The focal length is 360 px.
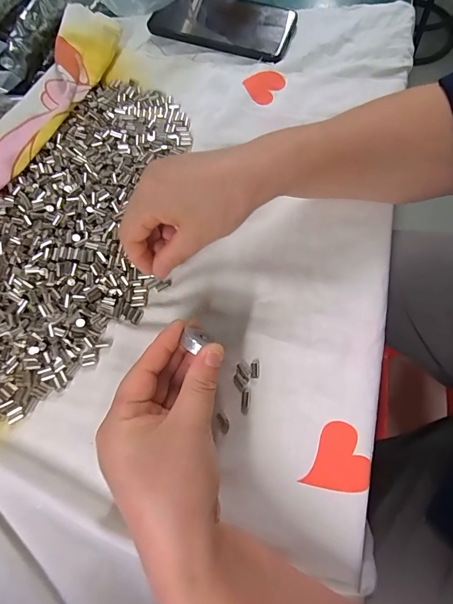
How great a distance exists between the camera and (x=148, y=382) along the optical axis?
0.775 feet

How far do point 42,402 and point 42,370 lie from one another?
0.024m

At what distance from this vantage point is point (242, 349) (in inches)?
11.43

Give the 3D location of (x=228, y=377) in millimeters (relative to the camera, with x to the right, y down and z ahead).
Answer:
(3, 55, 286)

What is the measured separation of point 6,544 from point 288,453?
18.4cm

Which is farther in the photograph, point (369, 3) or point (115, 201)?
point (369, 3)

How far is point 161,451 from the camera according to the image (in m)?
0.214

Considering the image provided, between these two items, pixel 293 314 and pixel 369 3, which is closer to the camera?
pixel 293 314

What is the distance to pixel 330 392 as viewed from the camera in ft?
0.887

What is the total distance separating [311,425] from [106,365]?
16.2cm

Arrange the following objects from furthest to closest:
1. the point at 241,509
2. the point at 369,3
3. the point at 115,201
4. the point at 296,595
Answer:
the point at 369,3
the point at 115,201
the point at 241,509
the point at 296,595

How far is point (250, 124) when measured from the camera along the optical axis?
13.74 inches

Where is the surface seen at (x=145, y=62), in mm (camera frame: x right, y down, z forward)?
(-92, -275, 390)

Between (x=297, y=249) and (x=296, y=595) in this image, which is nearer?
(x=296, y=595)

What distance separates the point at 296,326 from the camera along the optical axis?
288 millimetres

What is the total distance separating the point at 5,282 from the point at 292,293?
23.6cm

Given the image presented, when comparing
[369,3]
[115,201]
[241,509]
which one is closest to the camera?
[241,509]

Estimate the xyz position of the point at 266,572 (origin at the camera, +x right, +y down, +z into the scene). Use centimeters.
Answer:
(2.3, 14.4, 22.1)

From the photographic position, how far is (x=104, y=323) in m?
0.311

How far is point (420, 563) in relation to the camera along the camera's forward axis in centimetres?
37.6

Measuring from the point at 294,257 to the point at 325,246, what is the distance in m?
0.028

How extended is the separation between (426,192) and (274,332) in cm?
17.1

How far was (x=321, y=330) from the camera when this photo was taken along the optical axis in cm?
28.4
